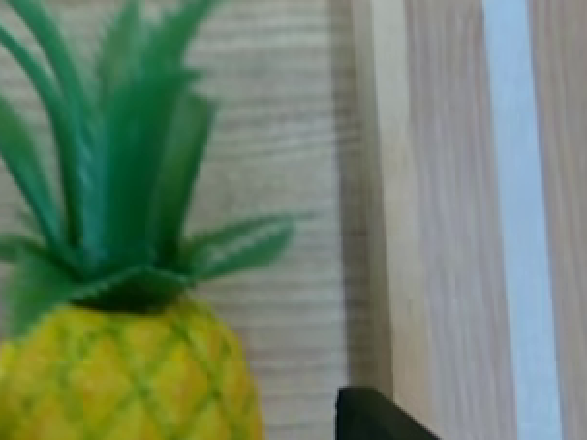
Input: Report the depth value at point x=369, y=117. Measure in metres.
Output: Approx. 0.176 metres
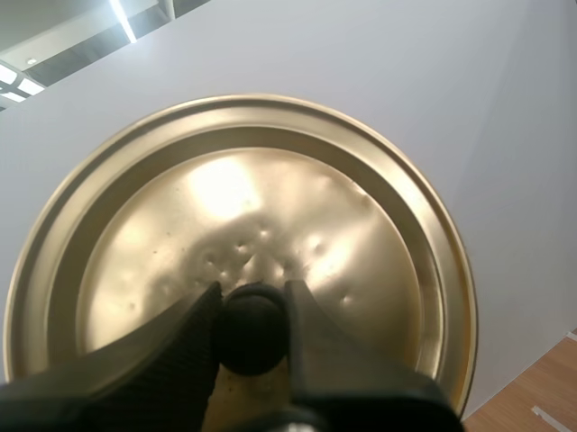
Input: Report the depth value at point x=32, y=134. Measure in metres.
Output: Approx. 0.395 metres
